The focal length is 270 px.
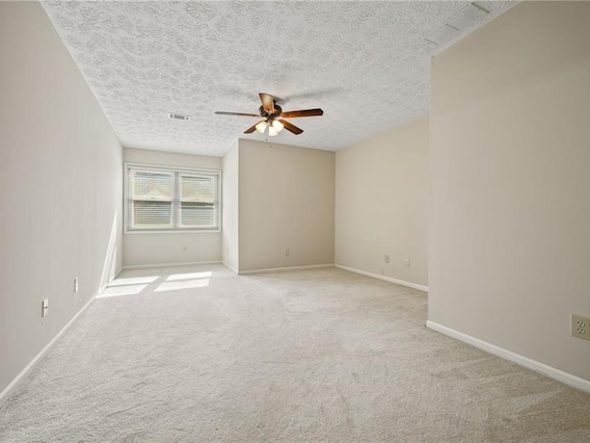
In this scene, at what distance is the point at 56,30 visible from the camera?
6.90 feet

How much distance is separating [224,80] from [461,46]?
224cm

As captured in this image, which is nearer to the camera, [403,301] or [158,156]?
[403,301]

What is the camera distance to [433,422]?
135cm

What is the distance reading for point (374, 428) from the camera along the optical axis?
1298mm

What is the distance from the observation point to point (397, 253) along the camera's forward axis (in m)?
4.41

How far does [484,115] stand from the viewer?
6.99ft

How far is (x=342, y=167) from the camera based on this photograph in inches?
228

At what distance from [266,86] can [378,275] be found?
3499 mm

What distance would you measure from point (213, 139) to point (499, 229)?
180 inches

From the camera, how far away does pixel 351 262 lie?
5.47 meters

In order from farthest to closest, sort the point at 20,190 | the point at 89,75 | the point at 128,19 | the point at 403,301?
the point at 403,301 > the point at 89,75 > the point at 128,19 > the point at 20,190

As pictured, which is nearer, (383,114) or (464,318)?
(464,318)

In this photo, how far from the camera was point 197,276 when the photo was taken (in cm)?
491

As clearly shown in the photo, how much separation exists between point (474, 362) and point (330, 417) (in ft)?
4.05

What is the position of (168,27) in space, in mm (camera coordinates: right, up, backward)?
(-978, 1499, -2080)

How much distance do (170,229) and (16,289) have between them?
459 cm

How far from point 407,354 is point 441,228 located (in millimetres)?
1130

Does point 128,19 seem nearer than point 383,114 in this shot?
Yes

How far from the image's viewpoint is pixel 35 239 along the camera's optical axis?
1.81m

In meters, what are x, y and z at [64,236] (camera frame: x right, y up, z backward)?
(-1.98, -0.13, -2.31)

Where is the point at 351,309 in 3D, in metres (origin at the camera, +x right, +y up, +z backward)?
(0.65, -1.00, -3.09)

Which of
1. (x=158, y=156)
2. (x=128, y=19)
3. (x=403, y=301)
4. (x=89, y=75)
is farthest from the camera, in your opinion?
(x=158, y=156)
